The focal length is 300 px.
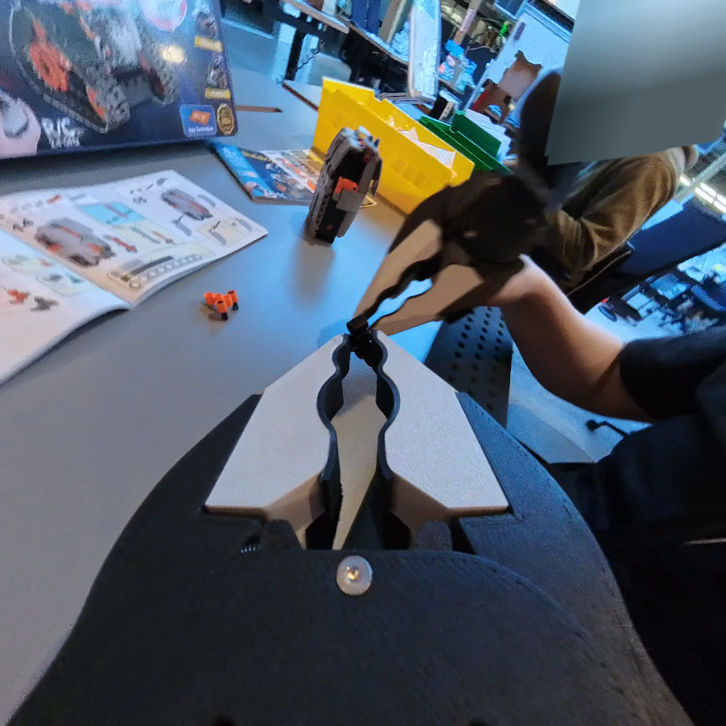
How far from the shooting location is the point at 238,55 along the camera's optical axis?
131.05 inches

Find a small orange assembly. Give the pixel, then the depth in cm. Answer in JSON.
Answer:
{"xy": [221, 304], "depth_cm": 24.5}

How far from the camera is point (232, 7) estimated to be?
393.2cm

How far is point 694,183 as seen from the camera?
188.26 inches

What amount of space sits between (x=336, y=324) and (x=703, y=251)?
1.276 meters

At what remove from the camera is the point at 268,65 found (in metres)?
3.583

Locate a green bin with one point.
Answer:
(465,142)

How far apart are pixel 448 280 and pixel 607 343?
273 mm

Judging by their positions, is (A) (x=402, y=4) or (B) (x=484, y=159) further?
(A) (x=402, y=4)

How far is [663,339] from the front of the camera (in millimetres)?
338

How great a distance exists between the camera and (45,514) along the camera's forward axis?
0.143 metres

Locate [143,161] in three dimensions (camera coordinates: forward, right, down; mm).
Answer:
(335, -242, -222)

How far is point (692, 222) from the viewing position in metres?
1.046

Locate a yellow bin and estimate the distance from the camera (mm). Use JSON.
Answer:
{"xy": [393, 153], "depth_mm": 538}

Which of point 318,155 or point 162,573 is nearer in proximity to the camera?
point 162,573

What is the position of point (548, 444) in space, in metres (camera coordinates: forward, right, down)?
(0.502, 0.305, 0.134)

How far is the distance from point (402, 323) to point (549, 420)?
5.764 feet

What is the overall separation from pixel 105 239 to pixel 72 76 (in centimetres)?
14.4

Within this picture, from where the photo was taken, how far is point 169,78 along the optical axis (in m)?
0.319

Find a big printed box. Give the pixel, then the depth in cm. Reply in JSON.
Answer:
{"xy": [110, 70], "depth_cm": 27.3}

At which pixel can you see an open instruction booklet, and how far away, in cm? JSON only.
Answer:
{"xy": [118, 243], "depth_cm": 24.3}

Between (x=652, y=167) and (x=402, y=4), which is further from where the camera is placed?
(x=402, y=4)

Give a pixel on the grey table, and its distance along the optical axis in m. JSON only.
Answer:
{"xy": [275, 314], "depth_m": 0.283}
